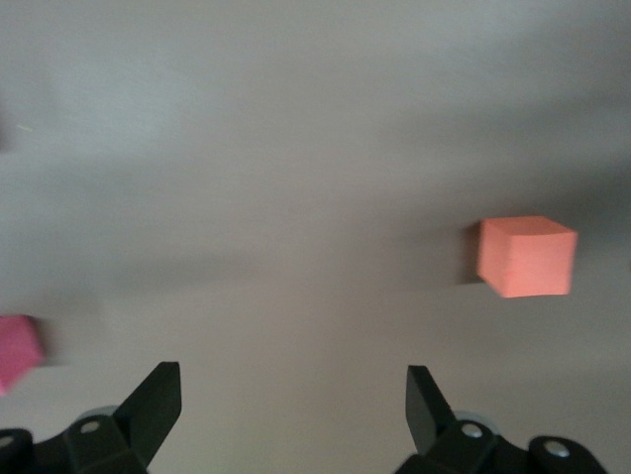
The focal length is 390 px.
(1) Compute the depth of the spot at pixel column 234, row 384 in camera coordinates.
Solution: Roughly 450 mm from the viewpoint.
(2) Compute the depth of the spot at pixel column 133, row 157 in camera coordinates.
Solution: Roughly 371 mm from the viewpoint.
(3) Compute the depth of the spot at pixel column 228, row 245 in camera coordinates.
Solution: Roughly 398 mm from the viewpoint.
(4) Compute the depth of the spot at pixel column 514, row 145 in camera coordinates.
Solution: Roughly 367 mm from the viewpoint.
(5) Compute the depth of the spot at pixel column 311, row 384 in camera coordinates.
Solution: Roughly 450 mm from the viewpoint.
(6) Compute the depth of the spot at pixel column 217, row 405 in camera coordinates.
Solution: Roughly 459 mm from the viewpoint.
